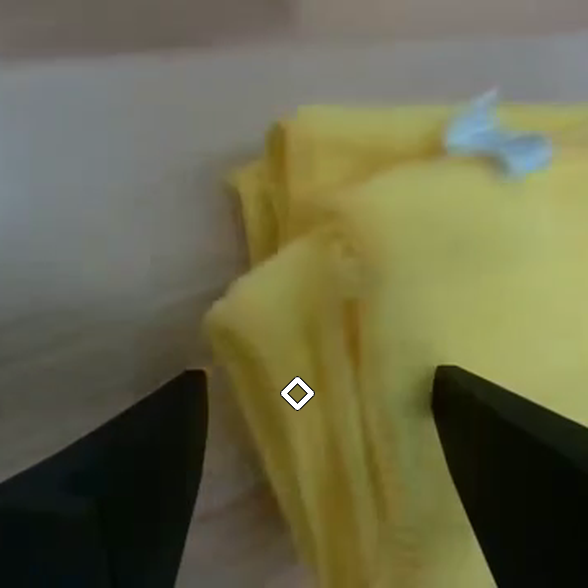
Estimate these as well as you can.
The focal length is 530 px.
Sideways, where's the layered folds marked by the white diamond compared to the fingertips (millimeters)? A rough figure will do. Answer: Left 5 millimeters.
